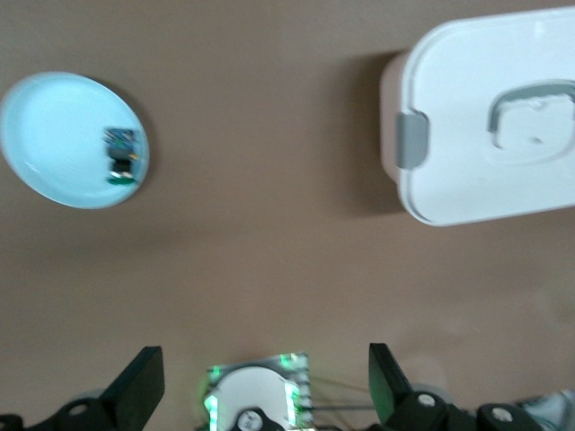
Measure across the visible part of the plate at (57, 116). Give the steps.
Actual span ≈ 18.3 cm
Edges: (45, 196), (100, 84)
Span in the image = √((100 - 45)² + (196 - 84)²) = 125 px
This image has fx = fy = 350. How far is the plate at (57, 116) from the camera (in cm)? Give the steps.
Distance = focal length × actual span / span in the image = 350 × 18.3 / 125 = 51.2 cm
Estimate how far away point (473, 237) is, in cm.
64.3
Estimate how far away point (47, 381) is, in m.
0.637
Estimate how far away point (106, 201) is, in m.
0.515
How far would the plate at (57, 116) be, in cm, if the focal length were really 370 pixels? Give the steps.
Distance = focal length × actual span / span in the image = 370 × 18.3 / 125 = 54.2 cm
